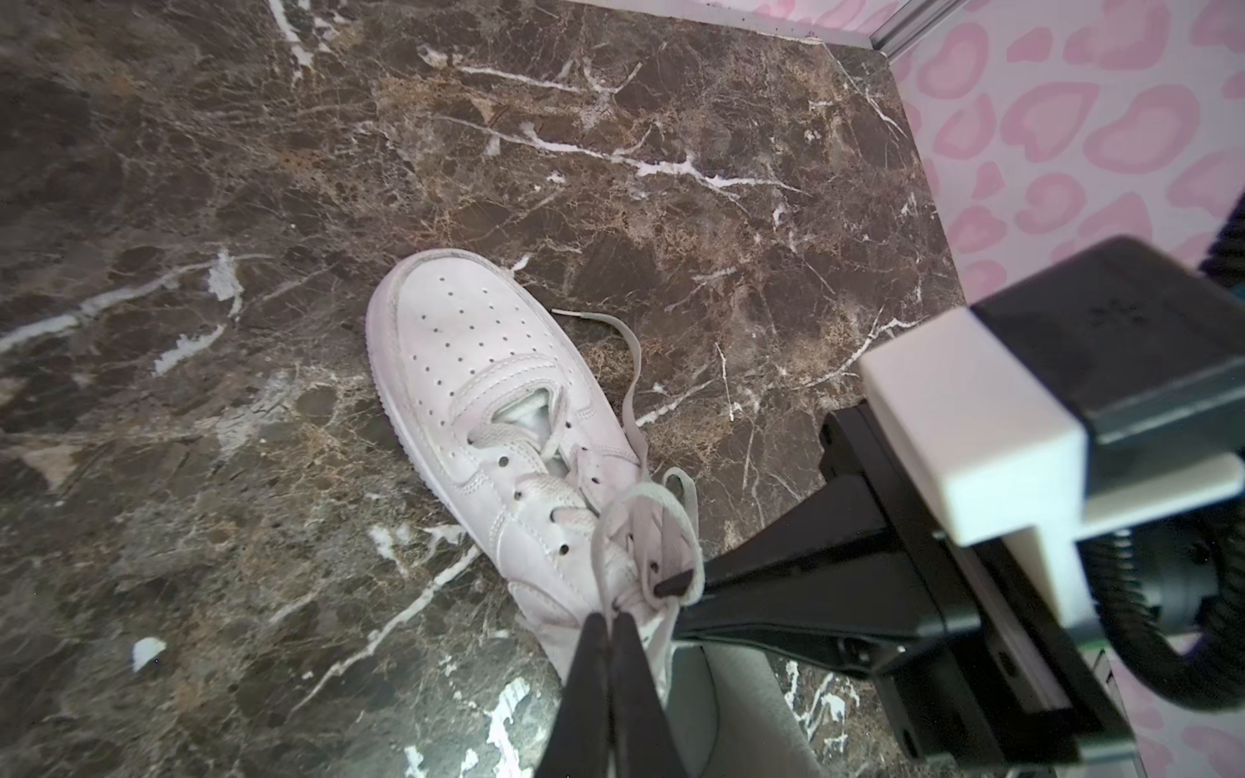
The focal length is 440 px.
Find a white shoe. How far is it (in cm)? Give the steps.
Pixel: (516, 444)
Endpoints: (421, 253), (675, 617)
Size in pixels = √((675 − 421)² + (617 − 253)²) = 444 px
Actual size ≈ 17.0 cm
Depth = focal length × actual size ÷ size in pixels = 440 × 17.0 ÷ 444 = 16.8 cm
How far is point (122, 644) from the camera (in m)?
0.16
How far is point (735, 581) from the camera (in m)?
0.15
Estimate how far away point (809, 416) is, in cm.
36.3
